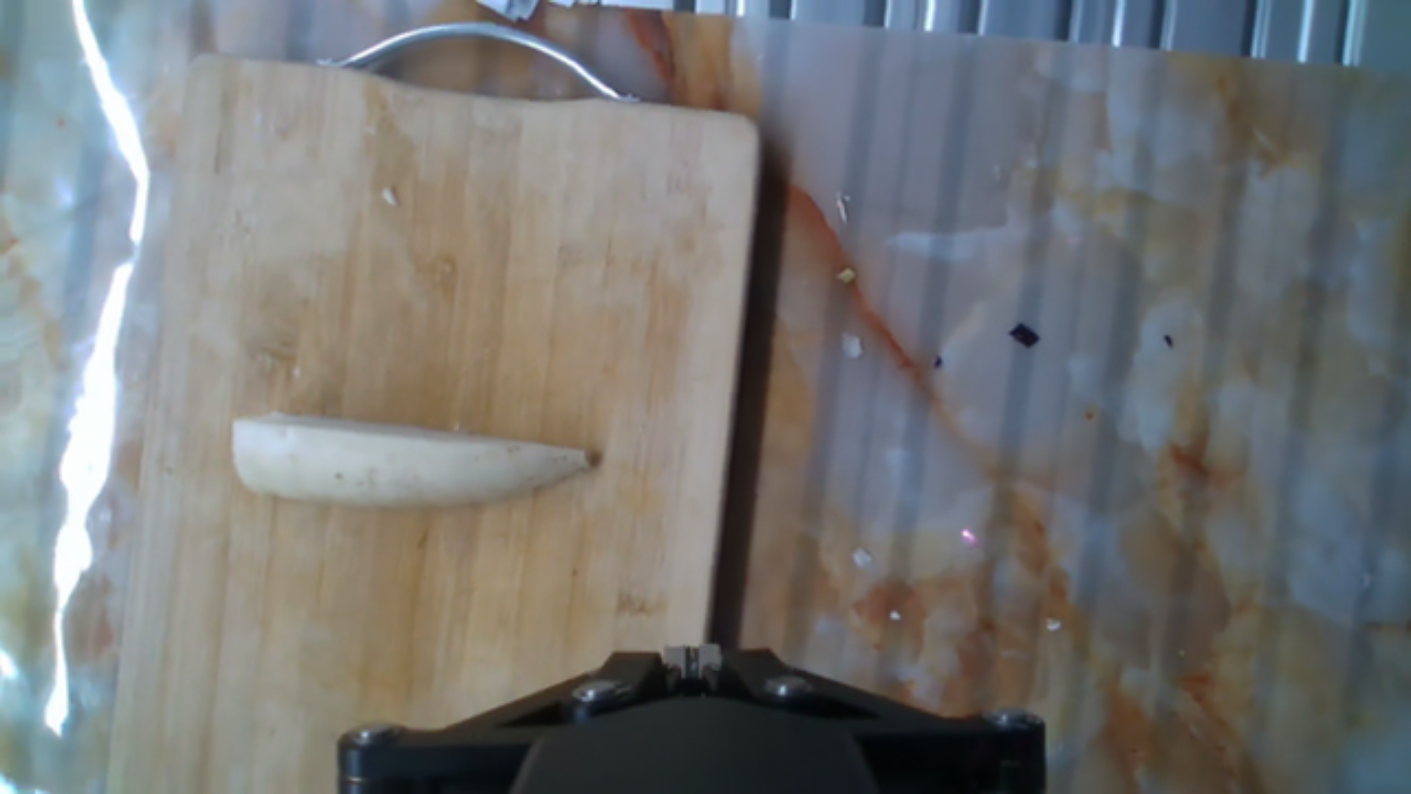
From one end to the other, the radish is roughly 0.121 m.
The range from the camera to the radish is 0.381 m.
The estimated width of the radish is 0.030 m.
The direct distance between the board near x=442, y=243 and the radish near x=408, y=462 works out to 0.092 m.
